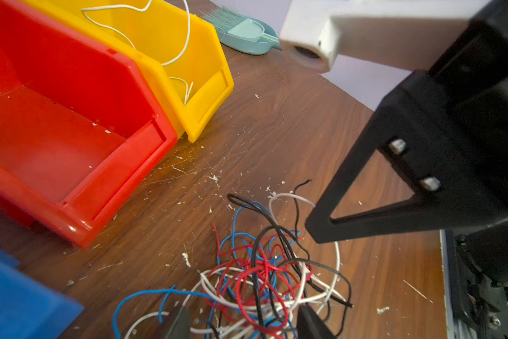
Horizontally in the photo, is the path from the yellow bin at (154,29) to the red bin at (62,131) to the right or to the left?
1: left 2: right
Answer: 1
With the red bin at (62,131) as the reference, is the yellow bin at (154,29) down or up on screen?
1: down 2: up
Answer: 2
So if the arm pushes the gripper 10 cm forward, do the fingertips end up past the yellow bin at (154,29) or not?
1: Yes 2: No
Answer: 2
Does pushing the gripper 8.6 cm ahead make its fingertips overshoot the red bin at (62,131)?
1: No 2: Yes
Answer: 1
